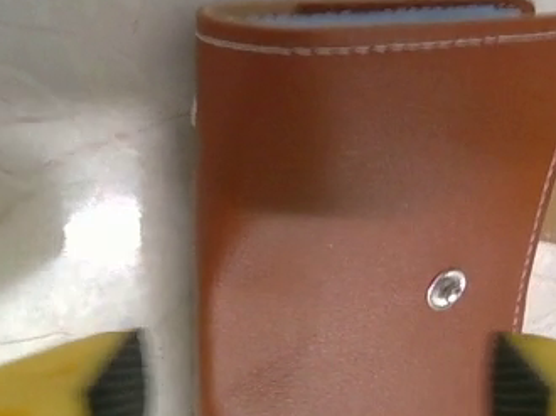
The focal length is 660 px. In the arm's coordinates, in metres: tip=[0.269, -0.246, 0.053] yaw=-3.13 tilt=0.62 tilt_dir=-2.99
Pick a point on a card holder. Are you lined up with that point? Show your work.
Card holder: at (384, 137)
Where the gripper would land if it went straight down: (254, 305)
Offset right in the picture ≈ 0.021 m
Offset up in the picture ≈ 0.026 m
Picture right, in the arm's axes = (cos(yaw), sin(yaw)) = (cos(-3.13), sin(-3.13)) = (-1.000, -0.012)
Picture up, in the arm's axes = (-sin(yaw), cos(yaw)) = (0.012, -1.000)
Move = offset right × picture right + offset up × picture up = 0.021 × (-1.000, -0.012) + 0.026 × (0.012, -1.000) = (-0.021, -0.026) m
Target = tip + move = (0.269, -0.246) + (-0.021, -0.026) = (0.248, -0.272) m
Distance to move = √((-0.021)² + (-0.026)²) = 0.033 m
Lined up (within 0.02 m)? 0.033 ≥ 0.02, so no
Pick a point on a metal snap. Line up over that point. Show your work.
Metal snap: at (449, 285)
Where the gripper would land if it went straight down: (254, 305)
Offset right in the picture ≈ 0.040 m
Offset up in the picture ≈ -0.009 m, ignoring height (the point only appears above the landing spot because of the viewpoint)
Picture right, in the arm's axes = (cos(yaw), sin(yaw)) = (cos(-3.13), sin(-3.13)) = (-1.000, -0.012)
Picture up, in the arm's axes = (-sin(yaw), cos(yaw)) = (0.012, -1.000)
Move = offset right × picture right + offset up × picture up = 0.040 × (-1.000, -0.012) + (-0.009) × (0.012, -1.000) = (-0.040, 0.009) m
Target = tip + move = (0.269, -0.246) + (-0.040, 0.009) = (0.229, -0.237) m
Distance to move = √((-0.040)² + 0.009²) = 0.041 m
Lined up to begin with (within 0.02 m)? 0.041 ≥ 0.02, so no
